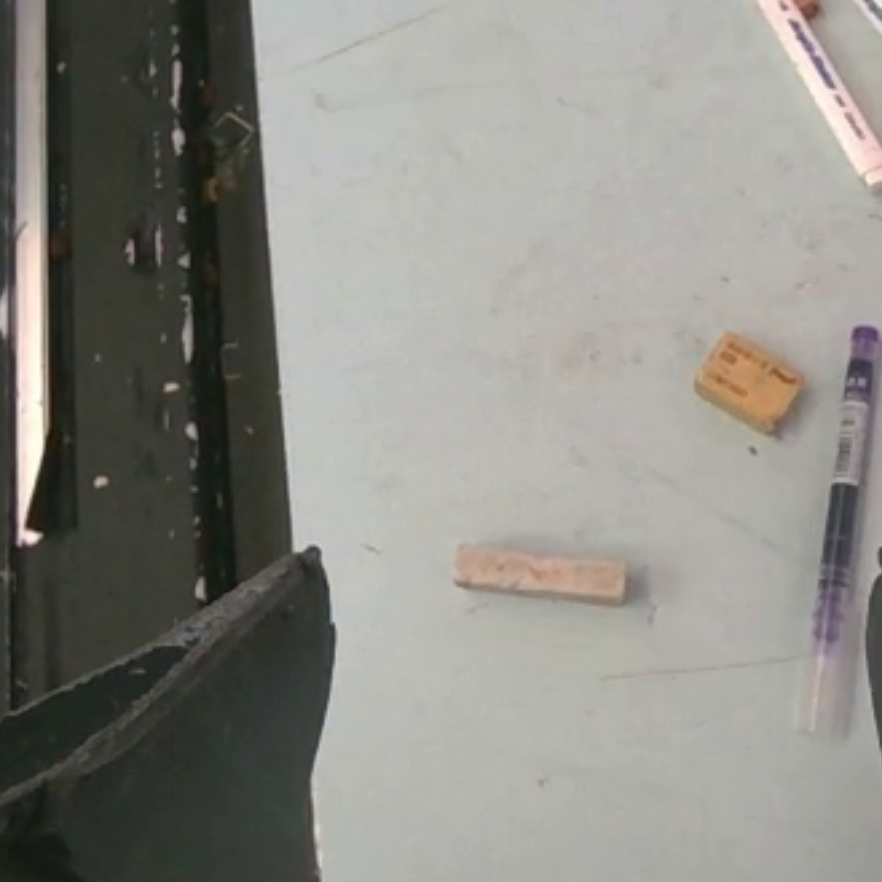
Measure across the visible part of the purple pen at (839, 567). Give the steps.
Physical size: about 13.9 cm
Endpoints: (824, 732), (863, 326)
Size in pixels = sqrt((863 - 824)^2 + (732 - 326)^2) = 408 px
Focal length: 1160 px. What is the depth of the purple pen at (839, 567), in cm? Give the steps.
Distance from the camera = focal length * physical size / size in pixels = 1160 * 13.9 / 408 = 39.5 cm
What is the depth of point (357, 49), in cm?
43.4
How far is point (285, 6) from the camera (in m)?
0.437
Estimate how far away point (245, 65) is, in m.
0.433
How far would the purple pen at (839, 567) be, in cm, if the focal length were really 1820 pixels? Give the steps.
Distance from the camera = focal length * physical size / size in pixels = 1820 * 13.9 / 408 = 62.0 cm
